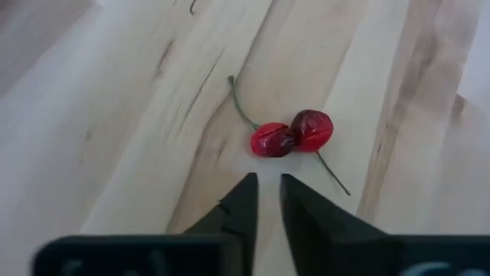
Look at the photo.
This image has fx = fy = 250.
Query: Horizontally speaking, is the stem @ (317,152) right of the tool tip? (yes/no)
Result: Yes
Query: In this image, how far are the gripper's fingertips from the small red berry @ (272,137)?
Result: 2.4 cm
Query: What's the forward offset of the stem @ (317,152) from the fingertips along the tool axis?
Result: 3.5 cm
